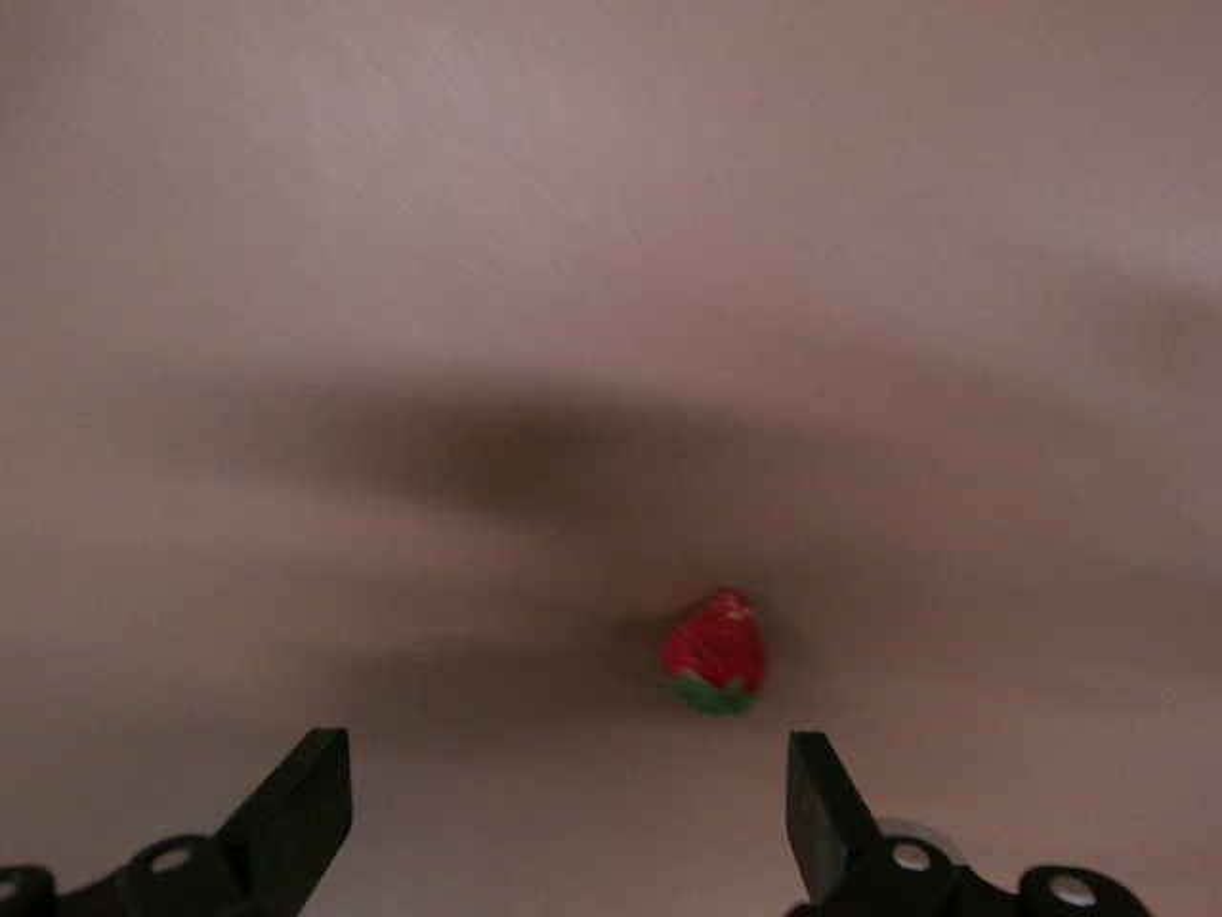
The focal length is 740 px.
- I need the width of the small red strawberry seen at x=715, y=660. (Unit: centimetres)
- Looks like 3.1 centimetres.
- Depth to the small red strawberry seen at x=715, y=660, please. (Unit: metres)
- I'd say 0.221 metres.
